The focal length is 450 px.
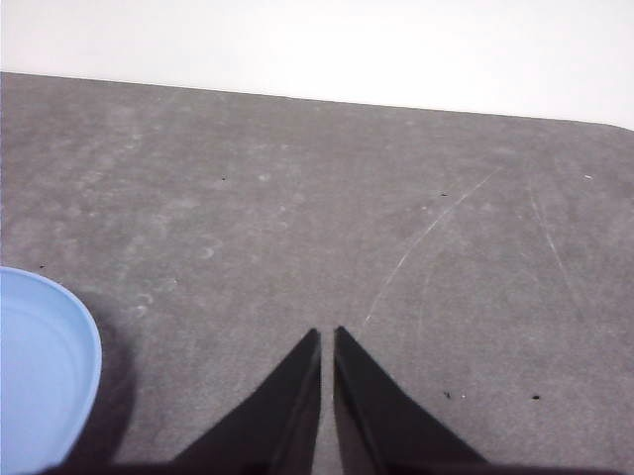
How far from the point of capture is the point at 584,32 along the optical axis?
2.037 feet

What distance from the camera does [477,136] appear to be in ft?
2.050

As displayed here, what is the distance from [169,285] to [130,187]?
0.149 m

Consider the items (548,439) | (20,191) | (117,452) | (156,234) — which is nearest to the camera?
(117,452)

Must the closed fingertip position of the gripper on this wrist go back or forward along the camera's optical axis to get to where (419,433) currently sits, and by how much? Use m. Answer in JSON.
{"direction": "back", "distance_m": 0.050}

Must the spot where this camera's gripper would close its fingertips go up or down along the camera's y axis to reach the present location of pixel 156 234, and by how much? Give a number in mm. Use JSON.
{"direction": "up", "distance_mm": 31}

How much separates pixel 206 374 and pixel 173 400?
2.2 centimetres

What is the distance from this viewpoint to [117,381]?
244 millimetres

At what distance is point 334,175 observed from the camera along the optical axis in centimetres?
47.8

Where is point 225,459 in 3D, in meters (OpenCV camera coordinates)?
(-0.015, 0.034, 0.067)

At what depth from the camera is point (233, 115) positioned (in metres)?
0.600

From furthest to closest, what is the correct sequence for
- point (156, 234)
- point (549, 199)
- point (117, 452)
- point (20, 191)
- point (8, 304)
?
point (549, 199) → point (20, 191) → point (156, 234) → point (8, 304) → point (117, 452)

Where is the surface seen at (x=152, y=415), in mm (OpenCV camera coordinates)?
(-88, 92, 229)

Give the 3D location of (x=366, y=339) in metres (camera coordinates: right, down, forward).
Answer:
(0.026, 0.066, 0.285)

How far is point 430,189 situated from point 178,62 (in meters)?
0.430

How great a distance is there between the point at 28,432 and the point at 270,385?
0.609ft

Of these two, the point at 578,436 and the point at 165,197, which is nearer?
the point at 578,436

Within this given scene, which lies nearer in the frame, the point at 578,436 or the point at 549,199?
the point at 578,436

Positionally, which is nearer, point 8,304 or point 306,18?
point 8,304

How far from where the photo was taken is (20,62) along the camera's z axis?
658 millimetres

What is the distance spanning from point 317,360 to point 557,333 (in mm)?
261

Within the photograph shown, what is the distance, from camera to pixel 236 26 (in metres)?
0.633

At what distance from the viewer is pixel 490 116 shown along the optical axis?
702 mm

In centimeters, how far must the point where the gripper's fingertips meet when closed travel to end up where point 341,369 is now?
2.6

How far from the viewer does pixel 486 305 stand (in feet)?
1.066

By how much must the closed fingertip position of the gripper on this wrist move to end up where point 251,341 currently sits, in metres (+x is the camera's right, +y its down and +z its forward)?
(-0.047, 0.036, 0.152)

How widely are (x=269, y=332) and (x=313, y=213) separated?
0.498 ft
